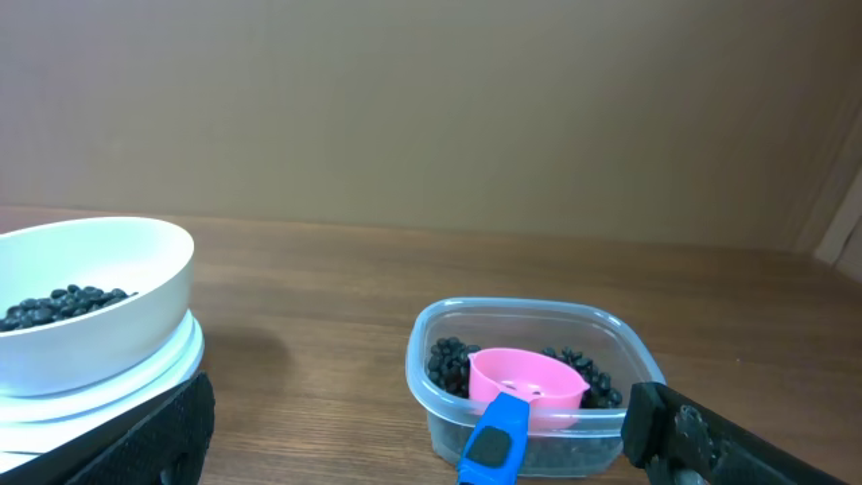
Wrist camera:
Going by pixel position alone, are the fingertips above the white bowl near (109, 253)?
No.

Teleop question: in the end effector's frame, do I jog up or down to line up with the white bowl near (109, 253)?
You'd move down.

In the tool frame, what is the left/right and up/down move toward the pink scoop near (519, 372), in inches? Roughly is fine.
The gripper should go 3 inches right and 6 inches down.

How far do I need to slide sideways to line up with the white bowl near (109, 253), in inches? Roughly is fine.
Around 11 inches left.

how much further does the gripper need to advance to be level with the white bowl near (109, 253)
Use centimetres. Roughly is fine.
About 26 centimetres along the axis.

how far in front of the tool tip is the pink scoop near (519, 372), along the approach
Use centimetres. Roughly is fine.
I'd say 18 centimetres.

